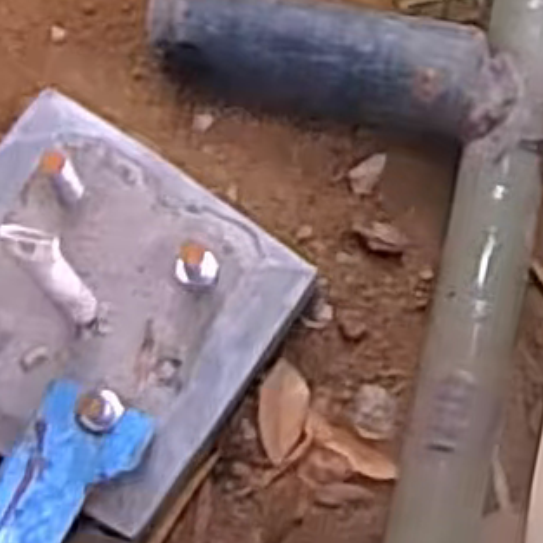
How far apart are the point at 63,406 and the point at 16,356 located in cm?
6.1

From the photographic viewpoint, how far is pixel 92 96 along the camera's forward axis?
895mm

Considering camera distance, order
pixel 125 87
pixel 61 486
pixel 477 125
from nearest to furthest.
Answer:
pixel 61 486, pixel 477 125, pixel 125 87

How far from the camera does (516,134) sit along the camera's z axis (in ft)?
2.579

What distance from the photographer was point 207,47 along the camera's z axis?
83.1 cm

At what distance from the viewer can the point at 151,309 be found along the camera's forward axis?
0.770 metres

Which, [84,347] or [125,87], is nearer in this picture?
[84,347]

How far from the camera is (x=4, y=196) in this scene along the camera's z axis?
0.782m

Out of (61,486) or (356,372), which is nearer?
(61,486)

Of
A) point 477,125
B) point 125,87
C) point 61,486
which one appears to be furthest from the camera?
point 125,87

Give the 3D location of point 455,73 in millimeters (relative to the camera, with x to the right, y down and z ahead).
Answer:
(116, -125, 787)

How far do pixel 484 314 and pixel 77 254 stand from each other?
0.835ft

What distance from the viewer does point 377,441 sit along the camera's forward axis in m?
0.807

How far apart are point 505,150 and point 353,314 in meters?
0.148

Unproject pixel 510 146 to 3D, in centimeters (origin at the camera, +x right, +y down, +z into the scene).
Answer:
(15.2, -7.9, 78.6)

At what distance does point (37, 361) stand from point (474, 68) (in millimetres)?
327

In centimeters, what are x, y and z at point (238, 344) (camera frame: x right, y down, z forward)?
(-2.0, 4.4, 76.1)

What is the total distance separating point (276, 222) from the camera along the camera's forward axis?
845 millimetres

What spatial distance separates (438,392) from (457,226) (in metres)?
0.111

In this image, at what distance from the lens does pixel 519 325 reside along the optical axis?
0.808 m

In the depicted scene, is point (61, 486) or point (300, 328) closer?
point (61, 486)

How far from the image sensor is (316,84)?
0.812 metres

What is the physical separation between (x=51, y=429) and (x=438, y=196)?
301 mm
